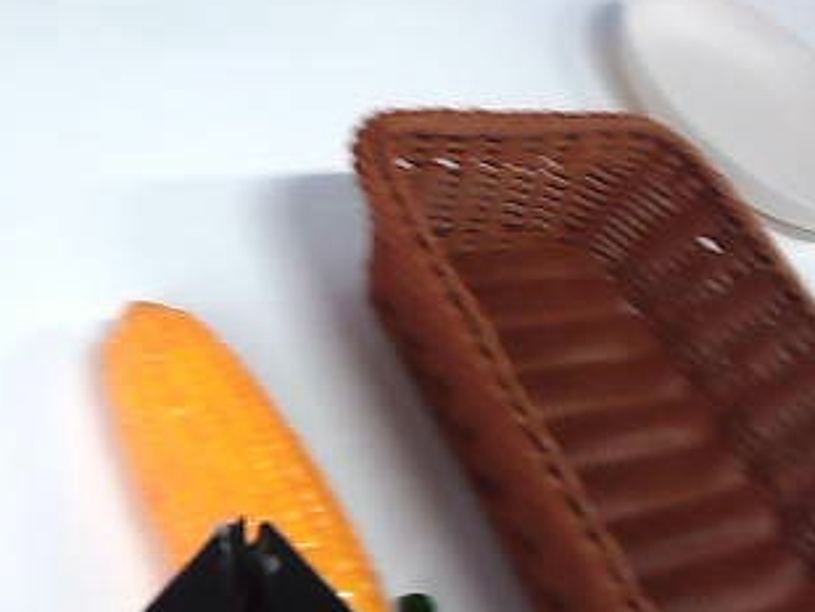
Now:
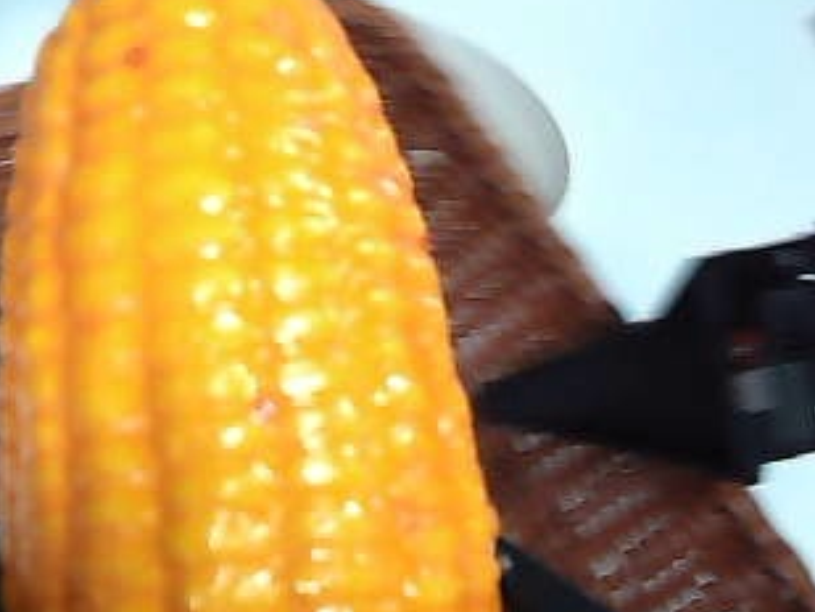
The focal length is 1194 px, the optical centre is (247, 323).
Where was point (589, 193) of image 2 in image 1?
out of view
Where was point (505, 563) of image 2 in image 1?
on the gripper
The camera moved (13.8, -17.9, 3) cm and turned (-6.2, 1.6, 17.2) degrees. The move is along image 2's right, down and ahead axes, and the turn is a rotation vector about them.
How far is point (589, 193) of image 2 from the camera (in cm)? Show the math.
In image 1: out of view, so can't triangulate
Depth ≈ 68.3 cm
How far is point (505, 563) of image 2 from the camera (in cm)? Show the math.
In image 1: it moves with the camera, so can't triangulate
Depth ≈ 11.8 cm
